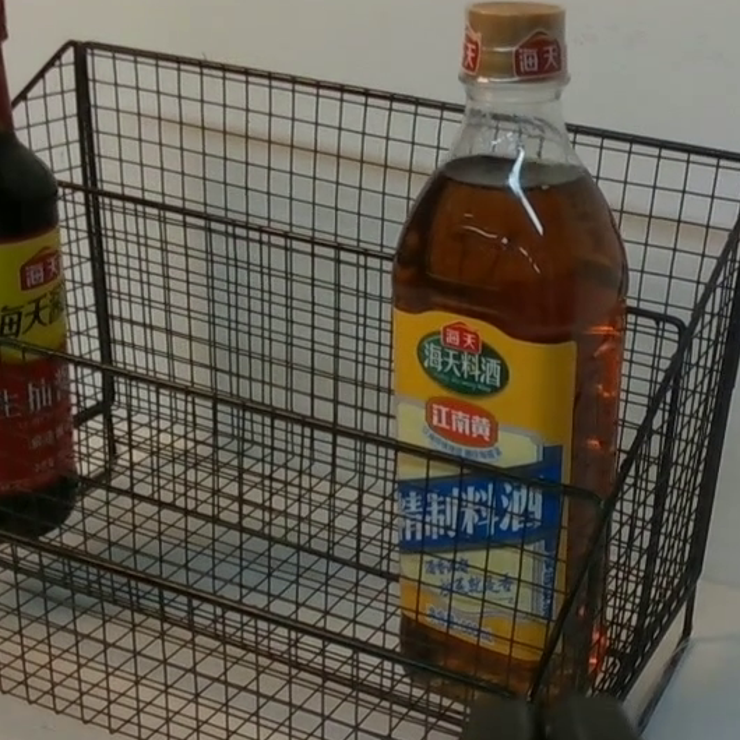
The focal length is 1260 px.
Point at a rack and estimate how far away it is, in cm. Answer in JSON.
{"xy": [210, 278], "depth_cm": 71.7}
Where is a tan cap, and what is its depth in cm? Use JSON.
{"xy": [514, 41], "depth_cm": 41.4}
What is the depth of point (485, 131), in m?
0.439
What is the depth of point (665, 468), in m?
0.507
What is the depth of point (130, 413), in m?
0.788
